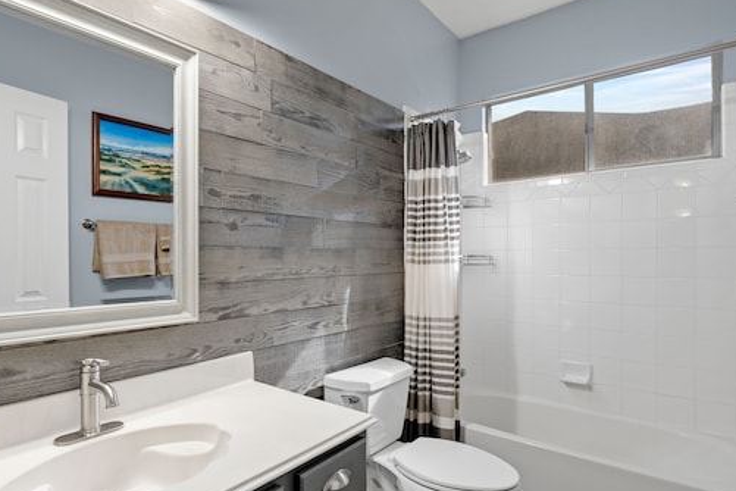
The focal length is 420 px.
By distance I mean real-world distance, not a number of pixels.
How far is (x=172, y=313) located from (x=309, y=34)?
4.06 ft

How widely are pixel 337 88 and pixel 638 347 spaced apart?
207 cm

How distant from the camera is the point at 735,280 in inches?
85.8

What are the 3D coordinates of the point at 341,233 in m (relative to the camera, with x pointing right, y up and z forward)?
(-0.12, 0.06, 1.90)

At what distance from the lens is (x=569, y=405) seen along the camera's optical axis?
8.30 feet

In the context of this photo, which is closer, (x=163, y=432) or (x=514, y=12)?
(x=163, y=432)

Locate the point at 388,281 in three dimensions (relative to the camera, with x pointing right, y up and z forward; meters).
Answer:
(0.10, -0.19, 2.23)

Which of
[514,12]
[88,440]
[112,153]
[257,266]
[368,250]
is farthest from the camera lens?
[514,12]

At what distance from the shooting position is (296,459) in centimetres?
91

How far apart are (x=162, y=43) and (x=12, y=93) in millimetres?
431

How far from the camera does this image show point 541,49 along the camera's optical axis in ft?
8.93

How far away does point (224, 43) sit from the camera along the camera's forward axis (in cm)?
138

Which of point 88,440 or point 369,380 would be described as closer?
point 88,440

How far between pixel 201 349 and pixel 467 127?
228cm

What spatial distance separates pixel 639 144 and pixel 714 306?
3.00 feet

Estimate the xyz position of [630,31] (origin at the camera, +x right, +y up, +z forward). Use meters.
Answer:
(1.43, 1.17, 2.47)

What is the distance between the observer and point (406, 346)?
2.21 m

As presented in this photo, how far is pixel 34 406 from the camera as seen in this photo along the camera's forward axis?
0.92m

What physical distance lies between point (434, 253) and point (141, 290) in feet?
4.60

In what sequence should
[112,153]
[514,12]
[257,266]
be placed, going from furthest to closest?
[514,12] > [257,266] > [112,153]

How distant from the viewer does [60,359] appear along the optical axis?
98 cm

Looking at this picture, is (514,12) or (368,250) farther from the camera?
(514,12)

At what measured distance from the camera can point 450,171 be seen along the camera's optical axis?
7.16 feet
